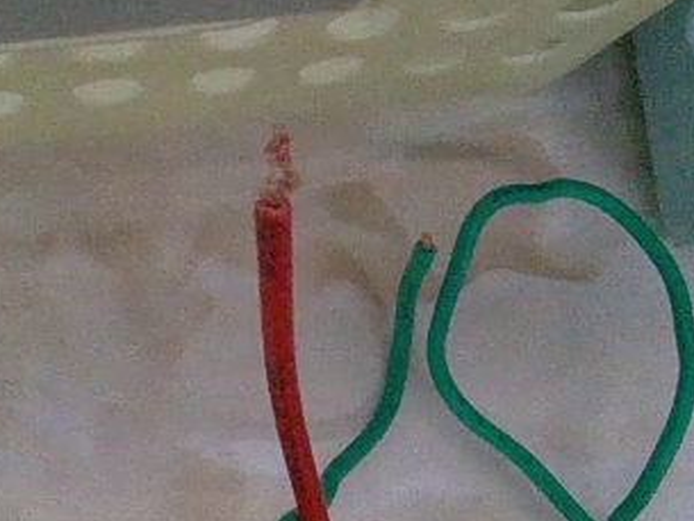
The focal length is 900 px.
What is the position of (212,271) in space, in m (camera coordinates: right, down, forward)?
(-0.020, 0.002, 0.132)

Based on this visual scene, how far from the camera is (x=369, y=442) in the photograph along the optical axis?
0.133 meters

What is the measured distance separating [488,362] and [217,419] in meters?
0.043

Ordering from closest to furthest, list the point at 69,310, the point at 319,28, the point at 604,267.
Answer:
the point at 319,28
the point at 69,310
the point at 604,267

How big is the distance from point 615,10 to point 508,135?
0.034 meters

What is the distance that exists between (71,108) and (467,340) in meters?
0.068

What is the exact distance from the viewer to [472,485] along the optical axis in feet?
0.445

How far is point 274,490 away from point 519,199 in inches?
2.36

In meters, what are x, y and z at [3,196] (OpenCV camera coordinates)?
(-0.050, -0.009, 0.126)

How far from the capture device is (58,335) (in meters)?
0.124

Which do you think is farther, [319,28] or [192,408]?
[192,408]

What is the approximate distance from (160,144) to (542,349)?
2.64 inches

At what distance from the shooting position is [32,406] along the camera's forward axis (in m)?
0.122

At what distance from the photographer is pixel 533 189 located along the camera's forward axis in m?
0.147

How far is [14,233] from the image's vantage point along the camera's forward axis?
126 mm

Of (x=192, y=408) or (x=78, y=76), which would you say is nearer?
(x=78, y=76)

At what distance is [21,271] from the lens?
0.410 ft

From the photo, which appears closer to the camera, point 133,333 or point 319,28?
point 319,28

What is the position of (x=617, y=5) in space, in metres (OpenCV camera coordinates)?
(0.034, -0.032, 0.116)

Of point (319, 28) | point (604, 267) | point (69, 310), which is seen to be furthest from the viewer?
point (604, 267)

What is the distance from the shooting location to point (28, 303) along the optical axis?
12.4 centimetres

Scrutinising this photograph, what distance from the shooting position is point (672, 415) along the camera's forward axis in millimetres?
146

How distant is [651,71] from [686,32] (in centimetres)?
1.0
